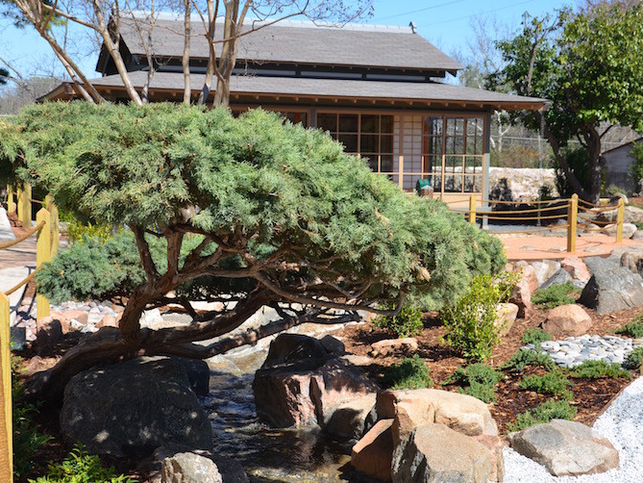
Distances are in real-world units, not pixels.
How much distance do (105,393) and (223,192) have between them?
10.4 ft

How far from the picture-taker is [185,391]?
6.68 meters

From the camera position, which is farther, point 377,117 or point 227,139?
point 377,117

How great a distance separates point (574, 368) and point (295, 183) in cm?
531

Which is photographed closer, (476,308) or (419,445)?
(419,445)

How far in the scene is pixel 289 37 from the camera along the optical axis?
2307 centimetres

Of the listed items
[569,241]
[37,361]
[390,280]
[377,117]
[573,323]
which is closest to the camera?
[390,280]

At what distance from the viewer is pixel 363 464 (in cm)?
701

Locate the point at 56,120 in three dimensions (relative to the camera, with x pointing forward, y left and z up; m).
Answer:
(5.25, 1.76, 0.80)

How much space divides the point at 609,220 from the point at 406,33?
29.8 ft

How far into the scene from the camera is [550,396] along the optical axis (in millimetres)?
7818

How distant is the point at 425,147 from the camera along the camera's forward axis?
2217 cm

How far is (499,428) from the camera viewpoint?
726 centimetres

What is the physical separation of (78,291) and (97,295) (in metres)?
0.18

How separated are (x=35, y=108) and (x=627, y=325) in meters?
7.12

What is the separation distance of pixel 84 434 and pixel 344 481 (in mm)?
2270

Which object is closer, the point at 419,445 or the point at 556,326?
the point at 419,445

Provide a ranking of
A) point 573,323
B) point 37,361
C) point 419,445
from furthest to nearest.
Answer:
point 573,323
point 37,361
point 419,445

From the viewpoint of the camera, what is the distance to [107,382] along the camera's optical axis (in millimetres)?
6428

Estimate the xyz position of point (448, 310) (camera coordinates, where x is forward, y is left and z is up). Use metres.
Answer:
(9.19, -1.49, -0.81)

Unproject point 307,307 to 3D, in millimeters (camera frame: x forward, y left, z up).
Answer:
(7785, 143, -656)

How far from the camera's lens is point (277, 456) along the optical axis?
23.9 ft

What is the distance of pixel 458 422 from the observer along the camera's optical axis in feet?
21.7
